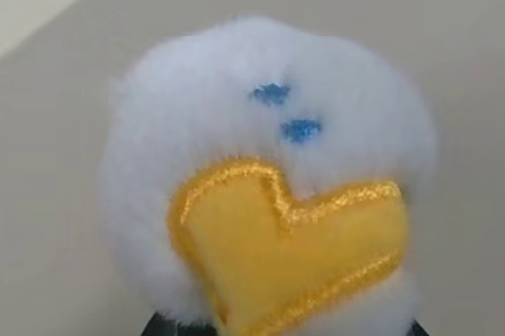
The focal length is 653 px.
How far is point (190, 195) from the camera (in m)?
0.068
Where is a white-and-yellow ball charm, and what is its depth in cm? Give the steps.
Position in the image: (268, 180)
Opposite edges: (132, 280), (413, 316)
Apparent span = √((413 - 132)² + (316 - 280)²) = 283 px
Physical span ≈ 3.0 cm
Distance from the camera = focal length · physical span / apparent span = 653 · 3.0 / 283 = 6.9 cm
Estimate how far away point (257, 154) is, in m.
0.068
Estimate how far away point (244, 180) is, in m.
0.067
